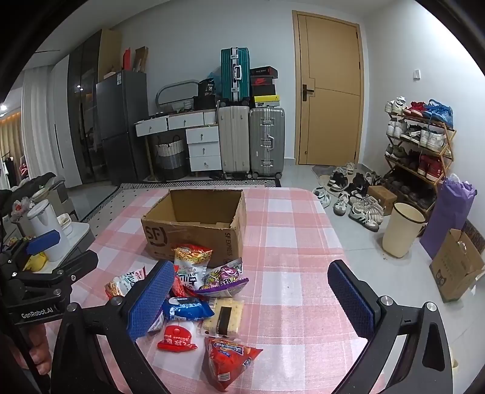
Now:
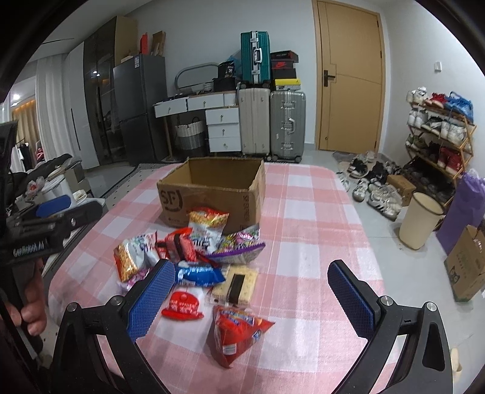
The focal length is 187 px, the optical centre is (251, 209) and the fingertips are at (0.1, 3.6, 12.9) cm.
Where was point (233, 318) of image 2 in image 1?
[225, 351]
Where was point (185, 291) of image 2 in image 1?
[177, 325]
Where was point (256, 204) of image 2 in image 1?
[237, 239]
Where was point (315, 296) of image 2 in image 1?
[298, 323]
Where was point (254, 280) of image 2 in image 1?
[240, 311]
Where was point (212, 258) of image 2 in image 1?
[200, 293]
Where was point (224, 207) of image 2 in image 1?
[207, 243]
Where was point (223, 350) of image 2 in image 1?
[218, 378]
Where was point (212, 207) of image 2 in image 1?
[196, 243]
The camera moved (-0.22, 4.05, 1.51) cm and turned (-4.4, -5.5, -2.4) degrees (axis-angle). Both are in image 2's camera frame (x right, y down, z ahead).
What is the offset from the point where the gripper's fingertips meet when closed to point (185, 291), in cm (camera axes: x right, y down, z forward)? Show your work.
Same point in image 1: (177, 325)
Lens distortion: too large to triangulate
Depth by eye: about 26.3 cm
Right of the camera: about -10.5 cm
Down from the camera: about 13.0 cm
From the fingertips = (right, down, depth) - fingertips = (-10.5, 13.0, 26.3) - (0.1, 3.6, 12.9) = (-10.6, 9.4, 13.4) cm
If I closed now, would that point be between the fingertips? no
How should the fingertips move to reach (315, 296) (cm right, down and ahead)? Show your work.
Same point in image 1: (298, 323)
Lens distortion: too large to triangulate
Depth by eye: about 27.3 cm
Right of the camera: about 10.7 cm
Down from the camera: about 14.5 cm
From the fingertips = (right, down, depth) - fingertips = (10.7, 14.5, 27.3) - (0.1, 3.6, 12.9) = (10.6, 10.9, 14.4) cm
If I closed now, would that point be between the fingertips? no
